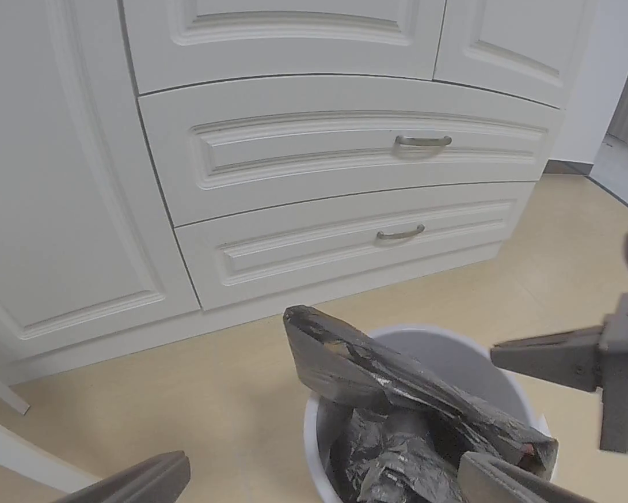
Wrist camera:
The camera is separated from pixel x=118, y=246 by 15.6 in.
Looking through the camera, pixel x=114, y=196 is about 14.0 in away.
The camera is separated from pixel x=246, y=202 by 17.1 in.
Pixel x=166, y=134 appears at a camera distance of 13.4 in.
